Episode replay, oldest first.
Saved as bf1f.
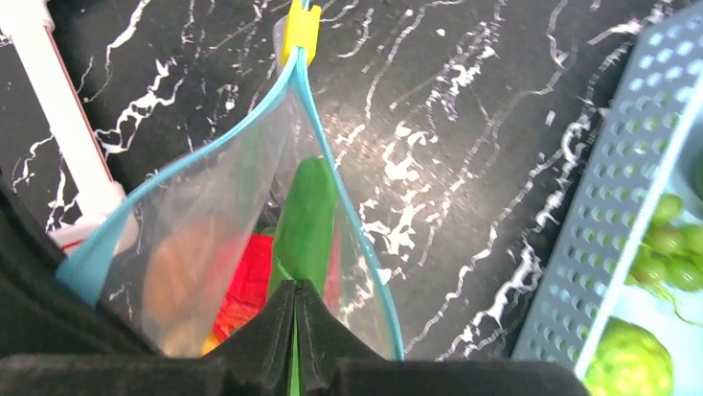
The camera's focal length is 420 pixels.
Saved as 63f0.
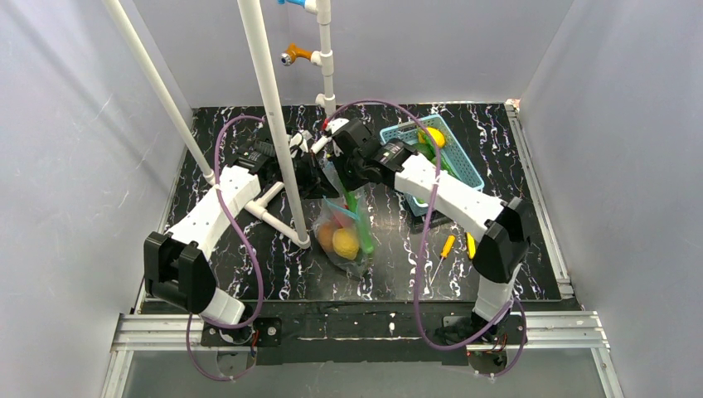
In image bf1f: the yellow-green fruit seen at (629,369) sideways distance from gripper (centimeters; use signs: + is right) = 20.8
